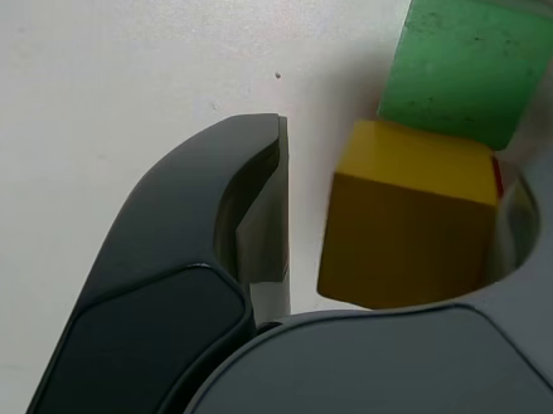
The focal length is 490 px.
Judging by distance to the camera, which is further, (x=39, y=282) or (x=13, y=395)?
(x=13, y=395)

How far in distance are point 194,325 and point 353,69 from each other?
0.133 meters

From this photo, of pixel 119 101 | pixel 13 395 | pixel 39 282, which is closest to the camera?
pixel 119 101

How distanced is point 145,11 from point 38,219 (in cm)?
14.0

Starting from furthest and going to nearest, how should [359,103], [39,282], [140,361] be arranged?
[39,282] → [359,103] → [140,361]

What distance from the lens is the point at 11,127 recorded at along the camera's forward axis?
238mm

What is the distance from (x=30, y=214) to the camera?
0.267 meters

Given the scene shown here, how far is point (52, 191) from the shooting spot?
0.830ft

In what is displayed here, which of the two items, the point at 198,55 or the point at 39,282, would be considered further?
the point at 39,282

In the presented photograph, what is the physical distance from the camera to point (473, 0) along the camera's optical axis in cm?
13.3

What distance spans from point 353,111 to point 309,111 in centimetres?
1.7

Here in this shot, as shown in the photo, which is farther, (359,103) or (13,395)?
(13,395)

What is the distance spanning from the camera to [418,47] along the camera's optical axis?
0.143m

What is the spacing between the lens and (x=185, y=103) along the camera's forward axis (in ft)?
0.670

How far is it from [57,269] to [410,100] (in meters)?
0.226

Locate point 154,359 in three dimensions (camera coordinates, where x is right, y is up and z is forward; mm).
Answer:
(-16, -20, 66)

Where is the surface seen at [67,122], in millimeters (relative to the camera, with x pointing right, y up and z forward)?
(-98, 40, 227)

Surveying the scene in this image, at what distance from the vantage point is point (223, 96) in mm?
197

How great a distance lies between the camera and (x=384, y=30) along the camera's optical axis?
167 millimetres

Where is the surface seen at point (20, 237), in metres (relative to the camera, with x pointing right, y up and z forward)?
(-0.146, -0.017, 0.278)

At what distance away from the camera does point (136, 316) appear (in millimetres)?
71

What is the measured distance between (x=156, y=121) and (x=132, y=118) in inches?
0.47
